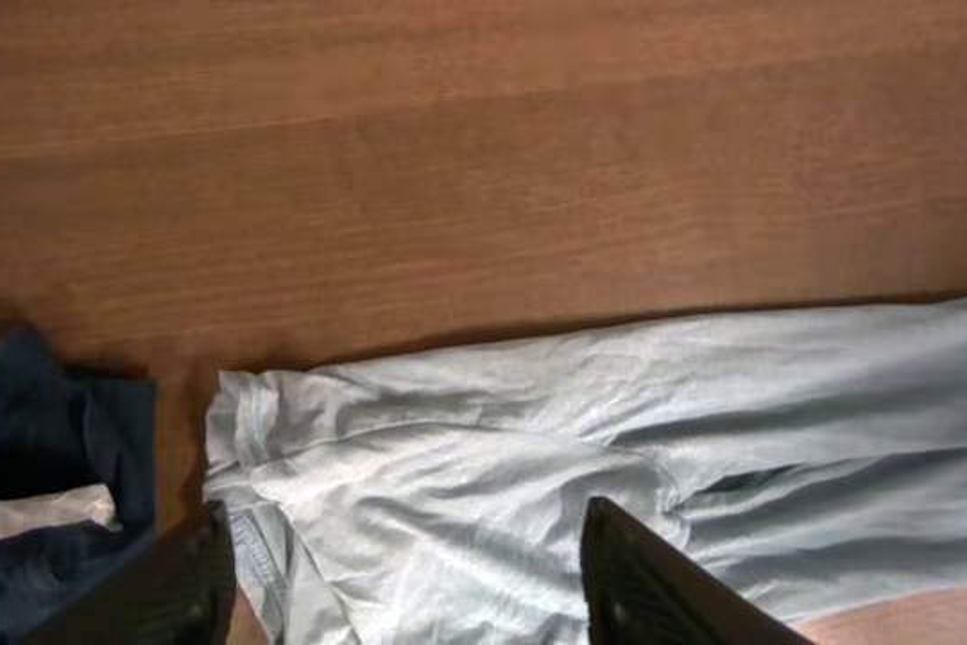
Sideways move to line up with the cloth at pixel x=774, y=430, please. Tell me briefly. Close to 21.4 centimetres to the right.
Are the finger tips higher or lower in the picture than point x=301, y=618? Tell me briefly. The finger tips are higher in the picture.
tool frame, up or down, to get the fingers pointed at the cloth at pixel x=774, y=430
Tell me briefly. It's down in the gripper's frame.
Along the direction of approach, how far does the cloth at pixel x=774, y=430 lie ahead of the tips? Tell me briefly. I'd say 20.8 centimetres.
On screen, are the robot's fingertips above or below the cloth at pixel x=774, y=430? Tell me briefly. The robot's fingertips appear below the cloth at pixel x=774, y=430 in the photo.
